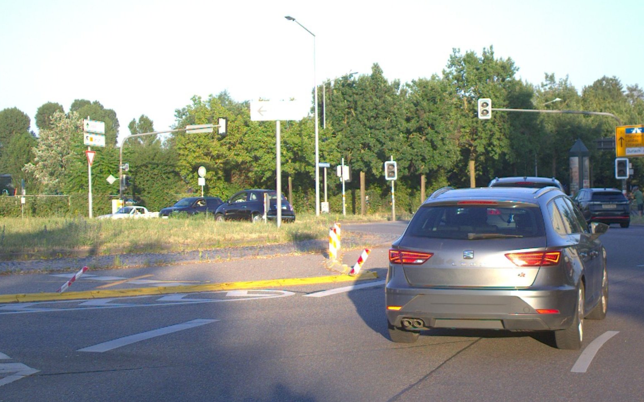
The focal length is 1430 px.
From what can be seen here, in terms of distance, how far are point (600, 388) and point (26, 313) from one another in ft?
22.6

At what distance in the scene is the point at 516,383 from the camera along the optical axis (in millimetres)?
11317

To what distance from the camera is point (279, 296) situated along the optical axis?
57.7 ft

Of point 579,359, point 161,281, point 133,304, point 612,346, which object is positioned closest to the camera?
point 579,359

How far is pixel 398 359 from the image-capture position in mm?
12126

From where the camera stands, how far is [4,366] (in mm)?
11177

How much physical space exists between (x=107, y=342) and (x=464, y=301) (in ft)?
10.9

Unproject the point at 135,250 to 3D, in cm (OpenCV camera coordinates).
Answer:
(-332, 88, 2535)

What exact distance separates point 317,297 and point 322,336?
4.20 metres

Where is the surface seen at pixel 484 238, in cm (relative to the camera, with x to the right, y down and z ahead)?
(134, 30, 1178)

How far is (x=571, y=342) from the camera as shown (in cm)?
1215

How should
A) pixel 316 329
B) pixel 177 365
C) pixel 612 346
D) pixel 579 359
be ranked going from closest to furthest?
pixel 177 365 < pixel 579 359 < pixel 612 346 < pixel 316 329

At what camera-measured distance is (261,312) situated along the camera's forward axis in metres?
15.6

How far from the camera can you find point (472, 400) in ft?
32.5

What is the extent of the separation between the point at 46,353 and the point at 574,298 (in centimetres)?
442

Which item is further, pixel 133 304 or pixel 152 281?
pixel 152 281

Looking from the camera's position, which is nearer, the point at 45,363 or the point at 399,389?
the point at 399,389

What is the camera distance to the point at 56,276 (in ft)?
66.3

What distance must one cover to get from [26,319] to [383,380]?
509 centimetres

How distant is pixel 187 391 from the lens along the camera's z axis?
10.2 meters

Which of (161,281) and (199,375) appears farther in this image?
(161,281)

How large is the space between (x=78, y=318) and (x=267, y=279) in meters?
4.54

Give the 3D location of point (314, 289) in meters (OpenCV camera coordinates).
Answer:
(-0.09, 1.14, 18.60)
